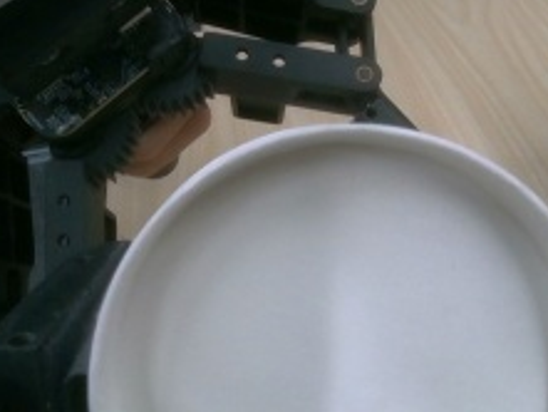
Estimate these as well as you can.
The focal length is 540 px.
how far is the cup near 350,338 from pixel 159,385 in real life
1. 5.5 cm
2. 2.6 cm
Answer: 2
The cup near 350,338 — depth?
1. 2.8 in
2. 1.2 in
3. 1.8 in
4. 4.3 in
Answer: 1
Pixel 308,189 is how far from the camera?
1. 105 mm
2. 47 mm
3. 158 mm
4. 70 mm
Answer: 4
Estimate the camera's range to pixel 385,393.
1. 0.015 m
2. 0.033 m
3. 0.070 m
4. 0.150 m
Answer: 3
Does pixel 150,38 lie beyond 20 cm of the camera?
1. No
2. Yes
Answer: 1
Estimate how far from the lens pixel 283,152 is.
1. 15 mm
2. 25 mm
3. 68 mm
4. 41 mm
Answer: 3
